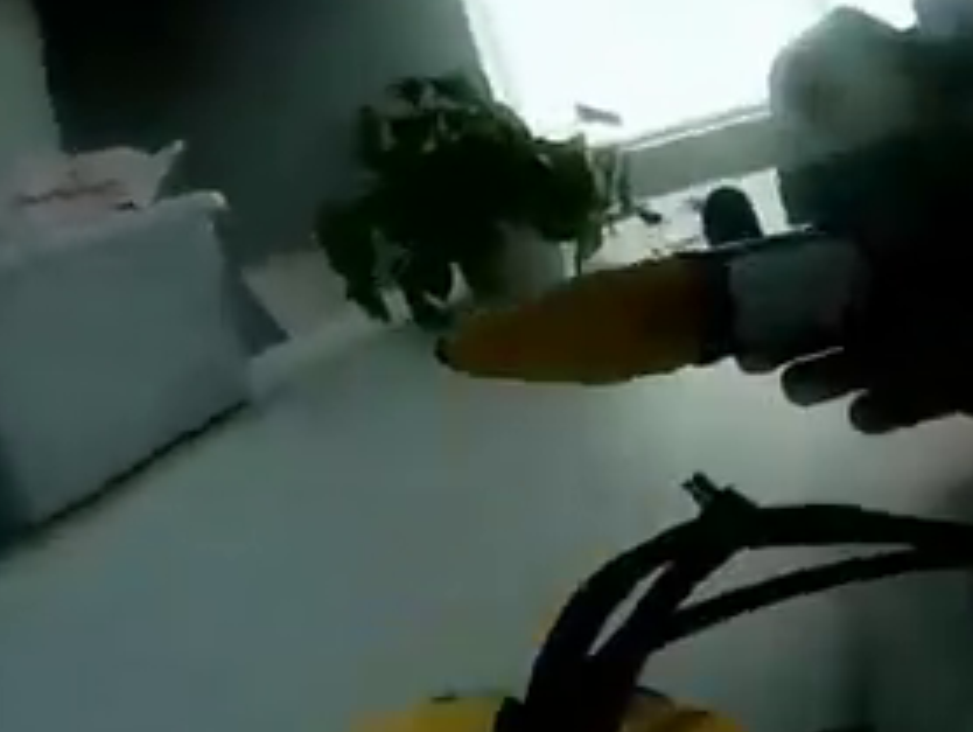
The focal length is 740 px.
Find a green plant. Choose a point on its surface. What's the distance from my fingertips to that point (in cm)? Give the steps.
Where the fingertips would meet: at (538, 617), depth: about 12.4 cm
Green plant: at (460, 169), depth: about 88.9 cm
Ahead = object depth - fingertip depth = 88.9 - 12.4 = 76.5 cm
Right of the fingertips: about -11.1 cm
Down from the fingertips: about -25.0 cm
Total distance = sqrt(ahead^2 + right^2 + down^2) = sqrt(76.5^2 + (-11.1)^2 + (-25.0)^2) = 81.2 cm
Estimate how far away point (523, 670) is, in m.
0.210
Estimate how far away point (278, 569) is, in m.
0.338
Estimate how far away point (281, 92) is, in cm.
282.3
